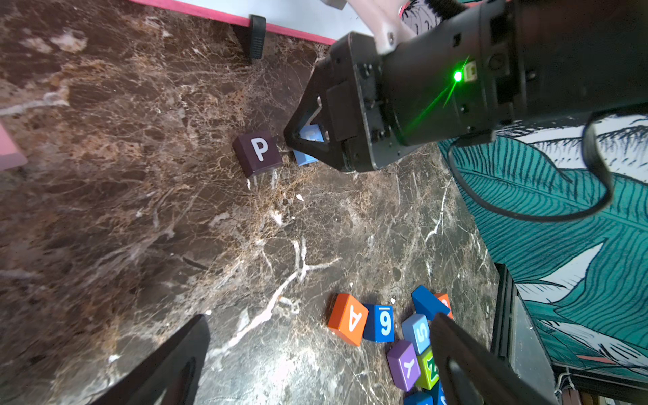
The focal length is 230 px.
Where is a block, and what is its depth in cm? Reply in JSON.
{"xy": [347, 321], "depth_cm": 19.3}
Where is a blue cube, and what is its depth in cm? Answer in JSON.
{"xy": [428, 305], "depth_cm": 27.3}
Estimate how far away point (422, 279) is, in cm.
30.4
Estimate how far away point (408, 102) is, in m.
0.116
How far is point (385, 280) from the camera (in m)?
0.258
